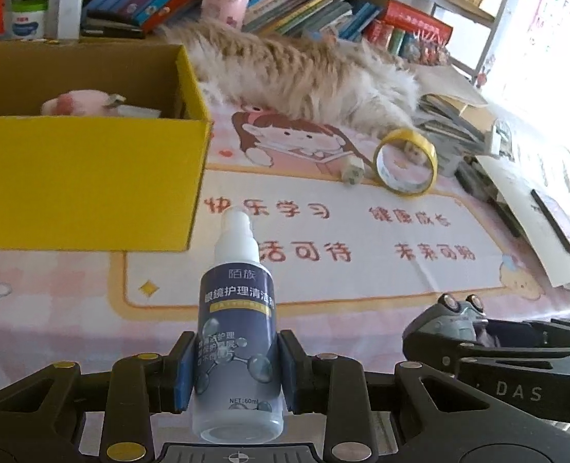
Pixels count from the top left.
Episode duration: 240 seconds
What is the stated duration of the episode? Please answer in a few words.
240 seconds
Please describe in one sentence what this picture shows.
A black robotic gripper is positioned around a small bottle with a dark label on a cluttered desk, with a yellow box, a roll of tape, a furry object and a row of books also in view.
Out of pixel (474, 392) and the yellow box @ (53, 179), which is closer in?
pixel (474, 392)
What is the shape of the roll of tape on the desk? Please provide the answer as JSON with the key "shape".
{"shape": "ring"}
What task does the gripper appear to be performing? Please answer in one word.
Grasping
